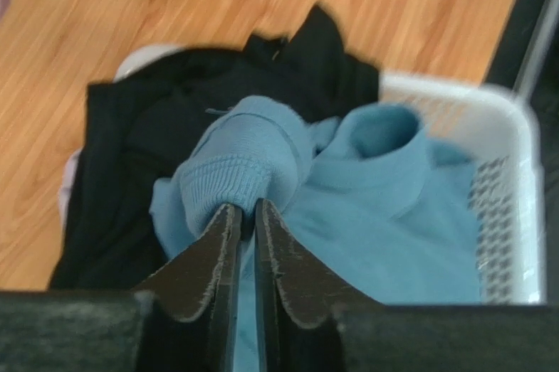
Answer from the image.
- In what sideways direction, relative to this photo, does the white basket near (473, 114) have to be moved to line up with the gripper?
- Left
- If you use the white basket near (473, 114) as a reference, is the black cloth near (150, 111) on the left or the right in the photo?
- Left
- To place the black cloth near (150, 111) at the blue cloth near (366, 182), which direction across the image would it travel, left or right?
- Right
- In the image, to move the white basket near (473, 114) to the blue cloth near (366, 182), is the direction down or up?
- Down
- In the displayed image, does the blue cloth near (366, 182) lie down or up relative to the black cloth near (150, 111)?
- Down
